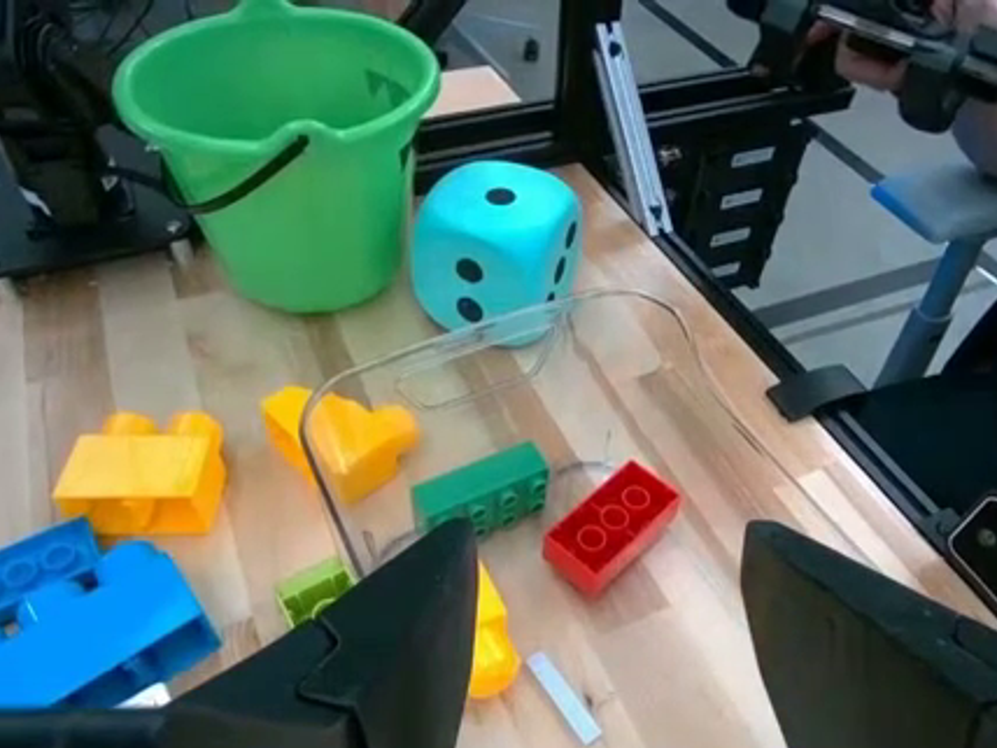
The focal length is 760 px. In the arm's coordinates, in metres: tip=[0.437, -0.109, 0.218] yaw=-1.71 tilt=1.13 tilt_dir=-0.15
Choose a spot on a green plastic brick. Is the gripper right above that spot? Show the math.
Green plastic brick: pixel (490, 492)
Going straight down, the gripper lands: below the picture
Gap right in the picture ≈ -0.037 m
Gap up in the picture ≈ 0.160 m
Picture right, in the arm's axes = (cos(yaw), sin(yaw)) = (cos(-1.71), sin(-1.71)) = (-0.139, -0.990)
Picture up, in the arm's axes = (-sin(yaw), cos(yaw)) = (0.990, -0.139)
Move = gap right × picture right + gap up × picture up = -0.037 × (-0.139, -0.990) + 0.160 × (0.990, -0.139) = (0.164, 0.014) m
Goal = tip + move = (0.437, -0.109) + (0.164, 0.014) = (0.601, -0.095) m
Distance to move = √(0.164² + 0.014²) = 0.165 m
Lined up (within 0.02 m)? 0.165 ≥ 0.02, so no
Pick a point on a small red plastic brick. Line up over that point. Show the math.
Small red plastic brick: pixel (604, 534)
Going straight down, the gripper lands: below the picture
Gap right in the picture ≈ 0.017 m
Gap up in the picture ≈ 0.147 m
Picture right, in the arm's axes = (cos(yaw), sin(yaw)) = (cos(-1.71), sin(-1.71)) = (-0.139, -0.990)
Picture up, in the arm's axes = (-sin(yaw), cos(yaw)) = (0.990, -0.139)
Move = gap right × picture right + gap up × picture up = 0.017 × (-0.139, -0.990) + 0.147 × (0.990, -0.139) = (0.143, -0.037) m
Goal = tip + move = (0.437, -0.109) + (0.143, -0.037) = (0.580, -0.146) m
Distance to move = √(0.143² + (-0.037)²) = 0.148 m
Lined up before the move (within 0.02 m)? 0.148 ≥ 0.02, so no
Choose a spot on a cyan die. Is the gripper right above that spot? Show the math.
Cyan die: pixel (495, 245)
Going straight down, the gripper lands: below the picture
Gap right in the picture ≈ -0.039 m
Gap up in the picture ≈ 0.291 m
Picture right, in the arm's axes = (cos(yaw), sin(yaw)) = (cos(-1.71), sin(-1.71)) = (-0.139, -0.990)
Picture up, in the arm's axes = (-sin(yaw), cos(yaw)) = (0.990, -0.139)
Move = gap right × picture right + gap up × picture up = -0.039 × (-0.139, -0.990) + 0.291 × (0.990, -0.139) = (0.294, -0.002) m
Goal = tip + move = (0.437, -0.109) + (0.294, -0.002) = (0.731, -0.111) m
Distance to move = √(0.294² + (-0.002)²) = 0.294 m
Lined up (within 0.02 m)? 0.294 ≥ 0.02, so no
